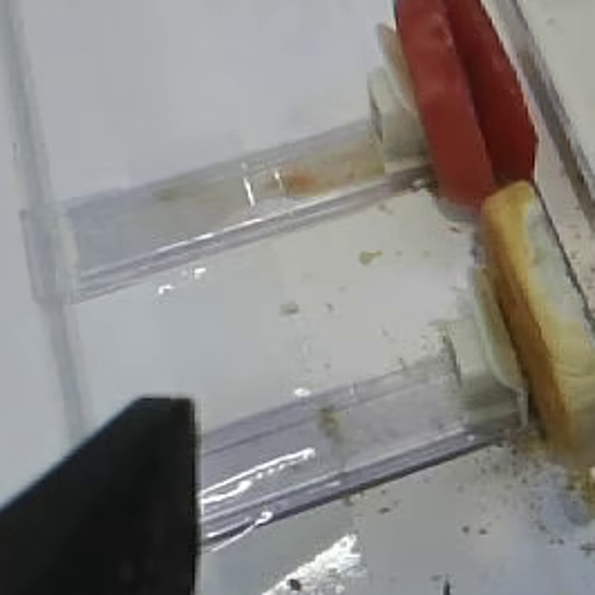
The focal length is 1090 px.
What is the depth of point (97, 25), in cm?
45.8
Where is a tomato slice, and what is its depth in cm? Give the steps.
Position in the image: (441, 83)
Edge pixels: (417, 101), (469, 87)
Size in the image = sqrt((469 - 417)**2 + (101 - 87)**2) = 54 px
Physical size ~ 1.8 cm
Distance from the camera = focal length * physical size / size in the image = 1090 * 1.8 / 54 = 36.3 cm
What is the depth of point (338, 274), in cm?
39.9
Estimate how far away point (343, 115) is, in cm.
43.0
